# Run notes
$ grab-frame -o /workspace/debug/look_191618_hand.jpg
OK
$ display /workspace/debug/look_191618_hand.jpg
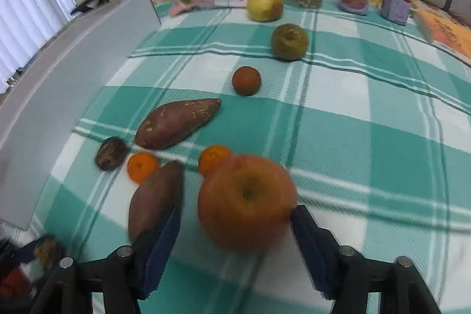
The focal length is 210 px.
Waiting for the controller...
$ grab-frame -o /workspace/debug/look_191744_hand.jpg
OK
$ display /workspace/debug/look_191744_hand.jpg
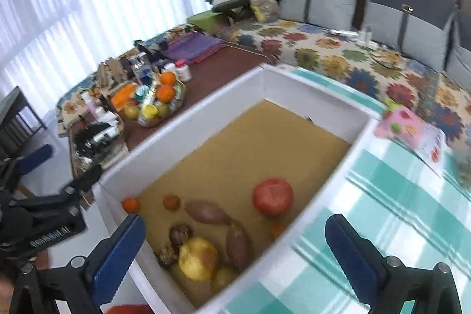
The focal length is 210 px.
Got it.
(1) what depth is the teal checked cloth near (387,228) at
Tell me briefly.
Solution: Roughly 29.6 centimetres from the viewpoint.
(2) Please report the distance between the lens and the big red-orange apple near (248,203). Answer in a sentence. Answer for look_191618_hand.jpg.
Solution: The depth is 11.1 centimetres.
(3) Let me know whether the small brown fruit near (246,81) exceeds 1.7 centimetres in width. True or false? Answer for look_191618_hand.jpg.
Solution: true
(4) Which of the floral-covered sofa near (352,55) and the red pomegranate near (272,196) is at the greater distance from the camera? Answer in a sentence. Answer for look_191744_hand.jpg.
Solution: I think the floral-covered sofa.
